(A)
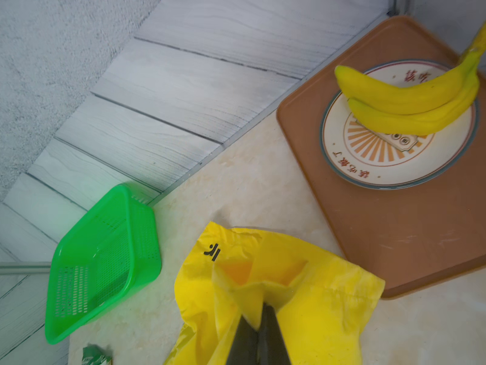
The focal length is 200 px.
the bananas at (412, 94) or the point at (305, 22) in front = the bananas at (412, 94)
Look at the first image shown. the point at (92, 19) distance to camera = 32.5 cm
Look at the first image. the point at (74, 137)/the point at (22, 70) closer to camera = the point at (22, 70)
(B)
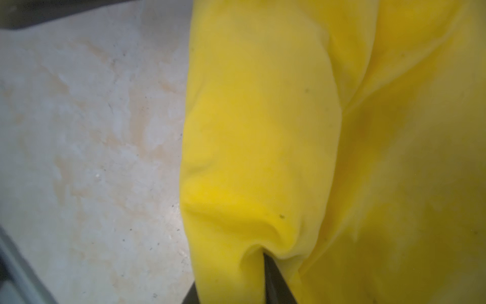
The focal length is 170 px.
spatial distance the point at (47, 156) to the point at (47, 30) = 13.3 cm
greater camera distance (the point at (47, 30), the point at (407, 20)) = the point at (47, 30)
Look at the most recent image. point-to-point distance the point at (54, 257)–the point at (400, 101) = 31.3 cm
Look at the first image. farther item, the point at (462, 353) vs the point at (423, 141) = the point at (423, 141)
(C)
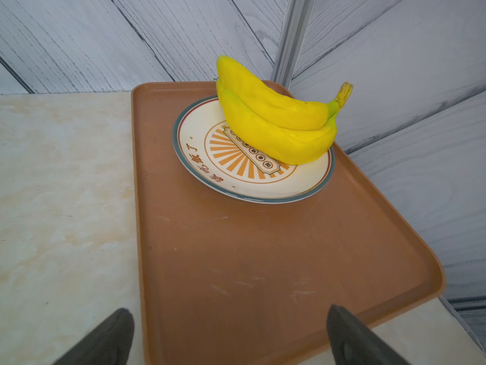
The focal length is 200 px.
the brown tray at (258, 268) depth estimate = 17.3 cm
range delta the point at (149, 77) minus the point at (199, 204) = 14.7 cm
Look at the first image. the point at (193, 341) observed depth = 36.1 cm
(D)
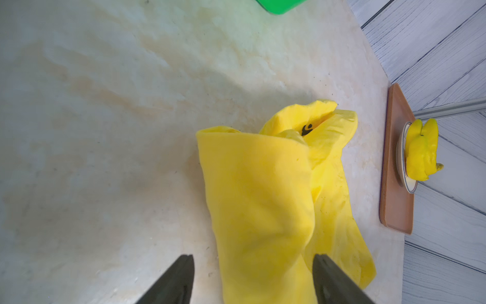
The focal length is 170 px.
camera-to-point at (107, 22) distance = 12.4 cm
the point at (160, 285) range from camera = 6.7 cm
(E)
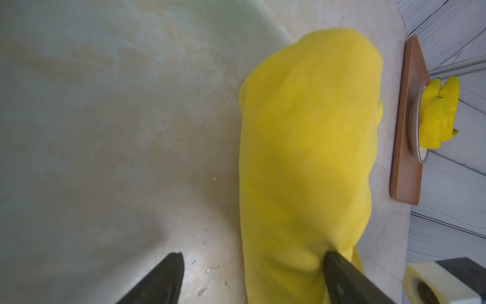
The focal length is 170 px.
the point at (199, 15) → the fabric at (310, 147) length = 10.8 cm
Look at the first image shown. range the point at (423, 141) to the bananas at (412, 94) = 7.1 cm
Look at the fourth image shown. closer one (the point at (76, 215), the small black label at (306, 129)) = the point at (76, 215)
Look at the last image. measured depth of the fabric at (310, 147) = 7.8 cm
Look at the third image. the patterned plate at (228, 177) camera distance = 21.9 cm
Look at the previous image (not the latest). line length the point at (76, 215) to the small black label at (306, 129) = 23.0 cm
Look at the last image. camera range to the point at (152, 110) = 9.9 cm
